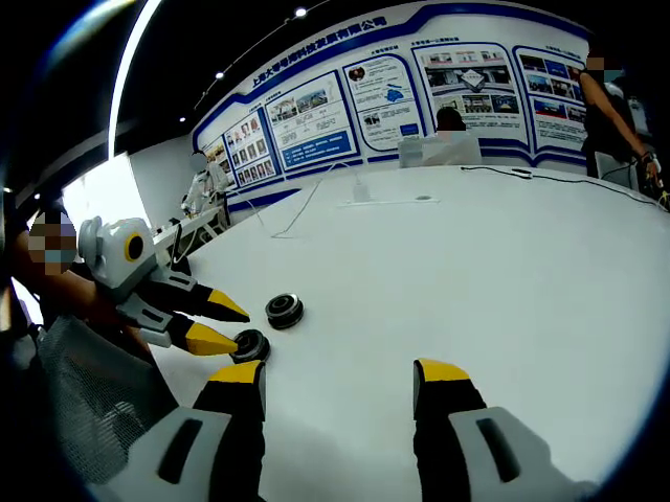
> How far is pixel <250, 230> from where the picture was taken, in cm? No need to be exact. Don't use digits.
sixty-seven centimetres
> Checking: how far is pixel <334, 112> from pixel <251, 130>, in cm? No need to be exact. Don't use digits.
one hundred thirty-five centimetres
> camera-to-pixel <251, 130> minus camera-to-pixel <239, 329>, in cm? No need to be exact. Don't use digits.
two hundred thirty-six centimetres
> Estimate how far from the lens pixel <444, 87> is. Report lengths in cm. No need to be exact. Don't use digits.
one hundred thirty-nine centimetres
> Which is nearer to the camera, would you say: pixel <282, 417> or pixel <287, 207>?
pixel <282, 417>
> Say how far pixel <287, 207> is from pixel <239, 329>. Report lengths in cm. No need to be exact. Don't use digits.
sixty-four centimetres
